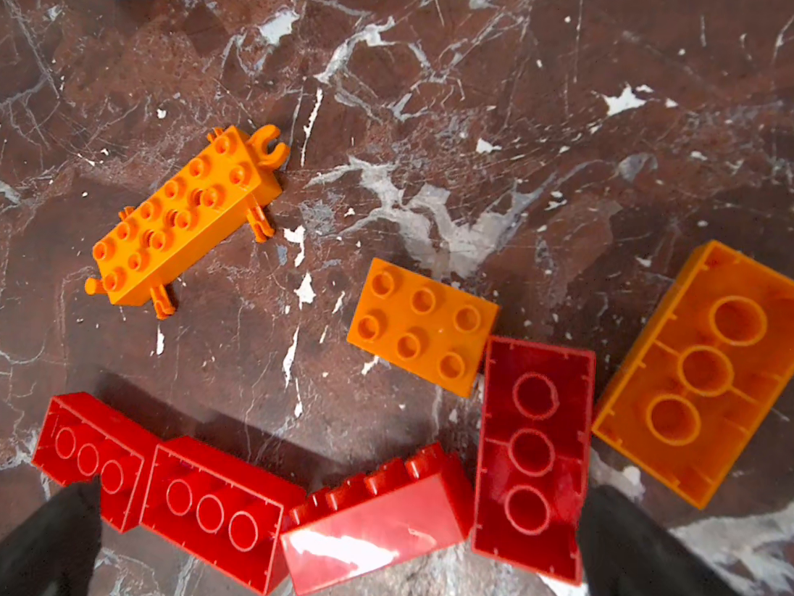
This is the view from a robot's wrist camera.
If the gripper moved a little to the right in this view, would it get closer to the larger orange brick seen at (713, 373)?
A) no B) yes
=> B)
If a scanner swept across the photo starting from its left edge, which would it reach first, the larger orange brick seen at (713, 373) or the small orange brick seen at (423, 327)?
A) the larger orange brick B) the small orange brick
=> B)
